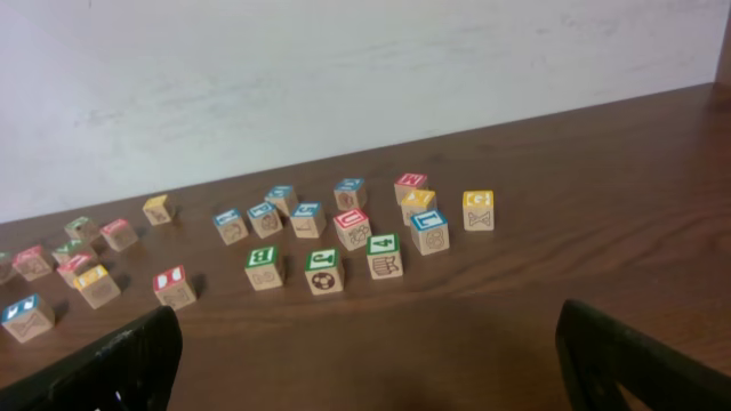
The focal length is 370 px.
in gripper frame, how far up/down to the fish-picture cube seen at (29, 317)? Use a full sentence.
For the arm to point straight at the fish-picture cube seen at (29, 317), its up/down shift in the gripper's own frame is 18.7 cm down.

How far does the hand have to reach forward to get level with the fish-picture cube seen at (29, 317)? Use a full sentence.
The fingertips would draw level with the fish-picture cube seen at (29, 317) after a forward move of 21.5 cm.

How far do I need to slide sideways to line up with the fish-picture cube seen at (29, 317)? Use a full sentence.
The side offset from the fingertips to the fish-picture cube seen at (29, 317) works out to 33.7 cm to the left.

